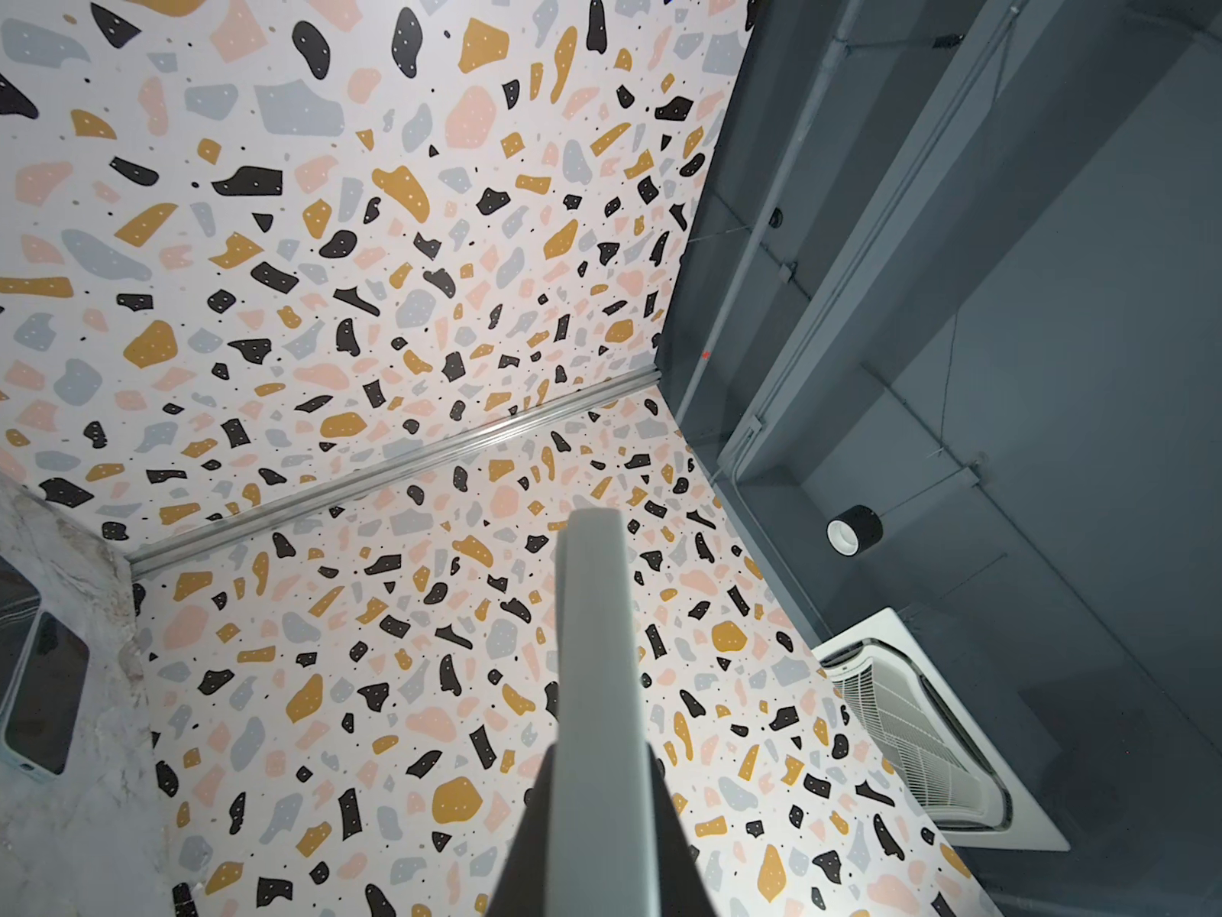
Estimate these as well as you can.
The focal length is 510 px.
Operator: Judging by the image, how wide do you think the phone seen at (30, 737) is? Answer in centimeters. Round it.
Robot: around 6 cm
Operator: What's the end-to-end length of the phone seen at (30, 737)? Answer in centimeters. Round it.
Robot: around 14 cm
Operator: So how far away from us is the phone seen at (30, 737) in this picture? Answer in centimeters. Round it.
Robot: around 45 cm
